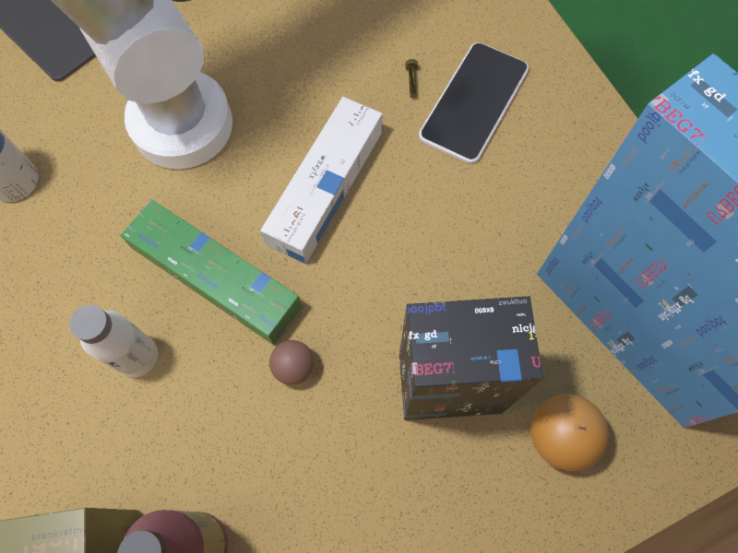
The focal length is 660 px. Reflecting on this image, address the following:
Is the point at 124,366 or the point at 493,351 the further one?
the point at 124,366

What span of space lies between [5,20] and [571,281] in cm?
72.0

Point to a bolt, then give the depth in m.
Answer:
(411, 70), 0.759 m

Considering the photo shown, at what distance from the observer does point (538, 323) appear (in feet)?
2.18

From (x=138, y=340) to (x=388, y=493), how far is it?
0.27 metres

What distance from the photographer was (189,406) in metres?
0.64

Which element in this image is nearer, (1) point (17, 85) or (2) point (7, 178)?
(2) point (7, 178)

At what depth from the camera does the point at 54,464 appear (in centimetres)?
62.1

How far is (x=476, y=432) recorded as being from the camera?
0.63 metres

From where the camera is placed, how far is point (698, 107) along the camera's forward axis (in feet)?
1.32

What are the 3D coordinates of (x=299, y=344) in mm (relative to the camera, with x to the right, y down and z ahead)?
(-66, 64, 623)

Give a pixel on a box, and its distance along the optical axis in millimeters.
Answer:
[213,271], 649 millimeters

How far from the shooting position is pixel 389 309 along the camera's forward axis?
26.42 inches

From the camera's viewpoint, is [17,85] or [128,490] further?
[17,85]

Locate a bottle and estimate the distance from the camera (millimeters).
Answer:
(113, 340), 564 millimeters

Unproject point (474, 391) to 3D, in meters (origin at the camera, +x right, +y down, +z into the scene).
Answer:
(0.081, 0.088, 0.507)

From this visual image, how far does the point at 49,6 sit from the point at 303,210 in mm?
433

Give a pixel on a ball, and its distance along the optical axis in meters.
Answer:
(291, 362), 0.610 meters

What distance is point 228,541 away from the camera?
0.60 meters

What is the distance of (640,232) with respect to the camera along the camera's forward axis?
491 millimetres

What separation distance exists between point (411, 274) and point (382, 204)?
86 mm
